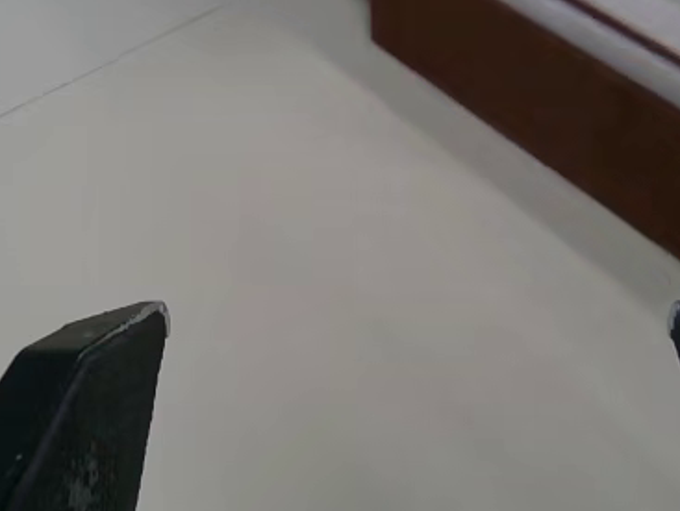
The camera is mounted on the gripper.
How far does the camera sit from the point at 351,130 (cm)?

27.5 cm.

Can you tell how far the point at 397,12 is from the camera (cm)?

27.4 cm.

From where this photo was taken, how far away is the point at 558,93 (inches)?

9.0 in.

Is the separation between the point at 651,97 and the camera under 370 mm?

Yes.

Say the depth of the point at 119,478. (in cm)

8.3 cm.

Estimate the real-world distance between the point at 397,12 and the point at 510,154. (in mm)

70 mm.

